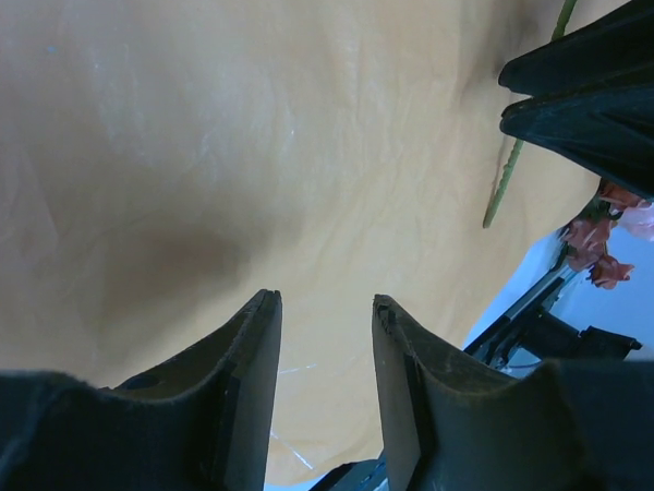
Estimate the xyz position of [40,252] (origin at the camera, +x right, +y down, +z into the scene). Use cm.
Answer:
(-7.2, 0.2, 10.7)

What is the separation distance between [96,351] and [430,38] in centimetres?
16.5

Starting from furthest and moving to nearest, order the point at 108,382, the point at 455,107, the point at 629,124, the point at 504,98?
the point at 504,98
the point at 455,107
the point at 629,124
the point at 108,382

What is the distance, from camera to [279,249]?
0.557 ft

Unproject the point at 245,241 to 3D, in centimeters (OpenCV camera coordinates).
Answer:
(-2.9, -0.1, 15.5)

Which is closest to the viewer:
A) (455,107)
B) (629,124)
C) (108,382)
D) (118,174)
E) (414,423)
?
(414,423)

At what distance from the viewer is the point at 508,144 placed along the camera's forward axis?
270mm

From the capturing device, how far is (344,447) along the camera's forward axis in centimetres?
33.5

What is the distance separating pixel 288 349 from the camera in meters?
0.210

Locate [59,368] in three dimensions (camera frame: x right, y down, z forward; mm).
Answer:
(-80, 37, 127)

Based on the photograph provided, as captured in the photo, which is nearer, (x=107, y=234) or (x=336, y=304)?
(x=107, y=234)

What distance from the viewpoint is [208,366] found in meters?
0.082

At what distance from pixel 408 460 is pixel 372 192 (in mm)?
131

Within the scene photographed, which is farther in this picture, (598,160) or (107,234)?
(598,160)

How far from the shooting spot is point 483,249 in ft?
1.113

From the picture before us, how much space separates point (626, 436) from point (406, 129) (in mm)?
170

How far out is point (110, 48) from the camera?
96 mm

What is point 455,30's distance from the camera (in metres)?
0.177

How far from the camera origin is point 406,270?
0.259 m

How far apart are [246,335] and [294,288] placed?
9.0 centimetres

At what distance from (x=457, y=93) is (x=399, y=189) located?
2.06 inches

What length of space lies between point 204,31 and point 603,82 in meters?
0.153

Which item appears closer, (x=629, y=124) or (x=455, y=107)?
(x=629, y=124)
